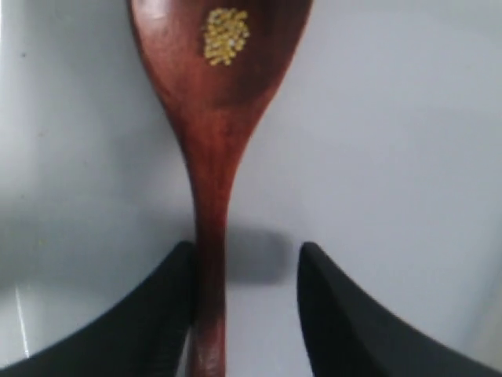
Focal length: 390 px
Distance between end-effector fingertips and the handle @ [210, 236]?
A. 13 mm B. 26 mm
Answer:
B
